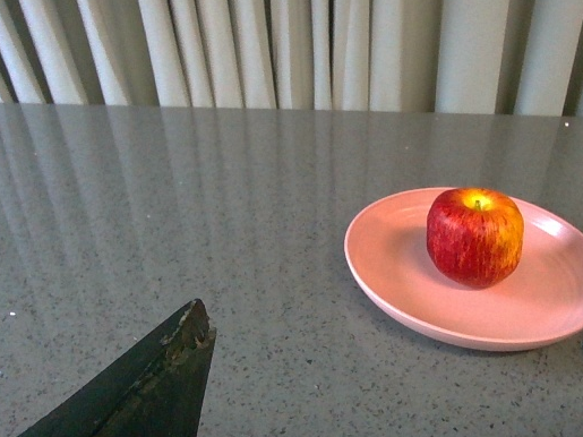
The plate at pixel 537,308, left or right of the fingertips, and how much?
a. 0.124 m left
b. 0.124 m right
b. 0.124 m right

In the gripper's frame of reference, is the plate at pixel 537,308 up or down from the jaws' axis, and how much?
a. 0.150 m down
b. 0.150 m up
a. 0.150 m down

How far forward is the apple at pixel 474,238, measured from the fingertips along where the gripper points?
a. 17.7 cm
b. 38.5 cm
a. 17.7 cm

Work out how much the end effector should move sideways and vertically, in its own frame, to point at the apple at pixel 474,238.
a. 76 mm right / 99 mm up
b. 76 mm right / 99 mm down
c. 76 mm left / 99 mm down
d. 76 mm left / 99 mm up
b. 76 mm right / 99 mm down

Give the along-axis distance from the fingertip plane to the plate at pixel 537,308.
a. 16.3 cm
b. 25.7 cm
a. 16.3 cm

